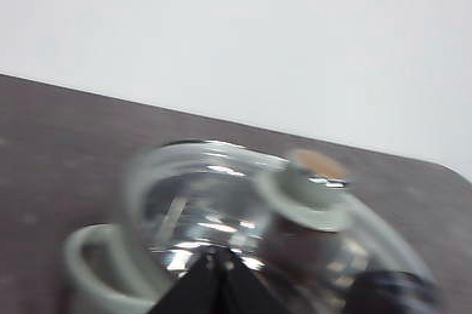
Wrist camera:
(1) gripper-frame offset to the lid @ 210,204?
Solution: 0.7 cm left, 12.9 cm down, 30.3 cm forward
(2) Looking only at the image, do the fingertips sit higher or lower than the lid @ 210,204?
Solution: lower
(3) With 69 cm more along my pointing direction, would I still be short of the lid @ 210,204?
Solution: no
